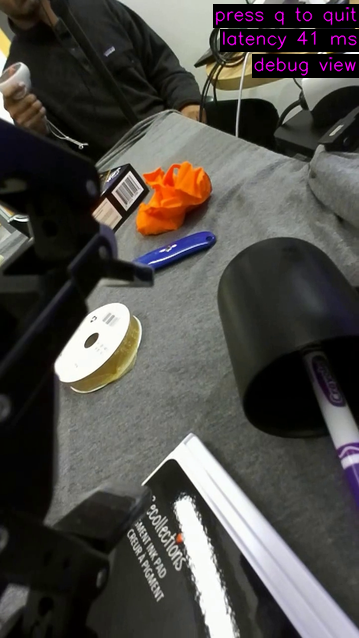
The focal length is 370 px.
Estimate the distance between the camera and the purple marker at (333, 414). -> 197 millimeters.
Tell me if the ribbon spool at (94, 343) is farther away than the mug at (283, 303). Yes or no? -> Yes.
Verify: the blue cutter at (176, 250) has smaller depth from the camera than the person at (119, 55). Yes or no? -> Yes.
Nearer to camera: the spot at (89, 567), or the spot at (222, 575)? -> The spot at (89, 567).
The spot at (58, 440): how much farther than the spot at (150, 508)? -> 119 millimeters.
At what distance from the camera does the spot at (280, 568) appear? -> 175 millimeters.
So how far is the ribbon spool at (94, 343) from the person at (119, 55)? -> 1334 millimeters.
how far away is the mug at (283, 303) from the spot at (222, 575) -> 144 millimeters.
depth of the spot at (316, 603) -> 160 millimeters.
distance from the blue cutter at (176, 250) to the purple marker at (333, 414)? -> 284 millimeters.
